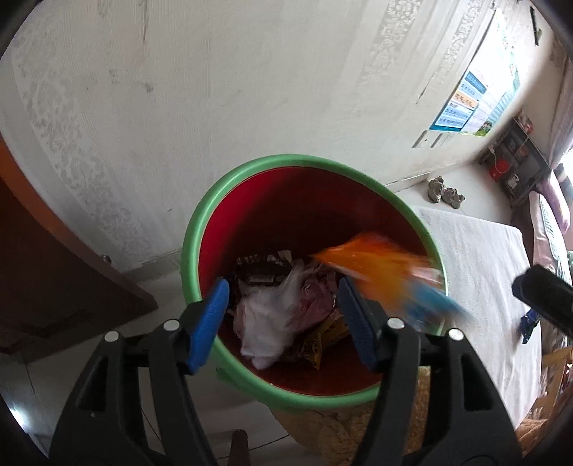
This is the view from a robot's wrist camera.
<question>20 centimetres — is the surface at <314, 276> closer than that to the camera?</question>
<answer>No.</answer>
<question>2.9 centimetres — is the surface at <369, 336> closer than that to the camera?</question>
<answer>No.</answer>
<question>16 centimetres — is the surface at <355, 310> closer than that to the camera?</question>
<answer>Yes.</answer>
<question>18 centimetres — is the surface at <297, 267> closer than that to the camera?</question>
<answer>No.</answer>
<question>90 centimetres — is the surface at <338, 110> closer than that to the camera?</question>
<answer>Yes.</answer>
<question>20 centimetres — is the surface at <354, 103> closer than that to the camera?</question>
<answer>No.</answer>
